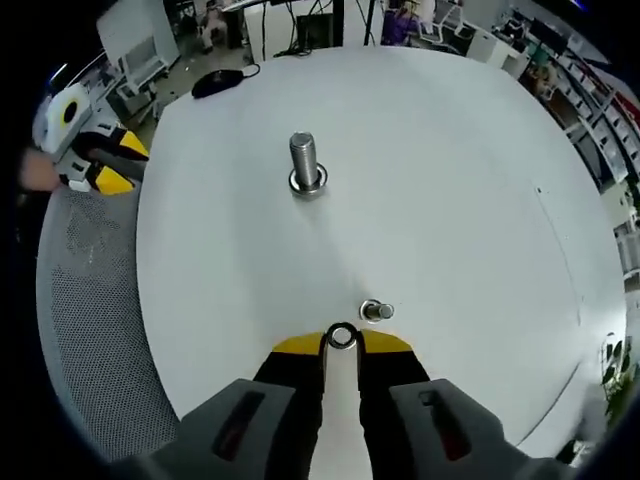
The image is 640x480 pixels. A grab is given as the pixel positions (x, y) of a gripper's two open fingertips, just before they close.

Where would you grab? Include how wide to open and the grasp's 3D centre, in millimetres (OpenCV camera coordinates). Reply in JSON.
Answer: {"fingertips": [[282, 169], [329, 161]], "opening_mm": 41, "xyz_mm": [-23, -63, 173]}

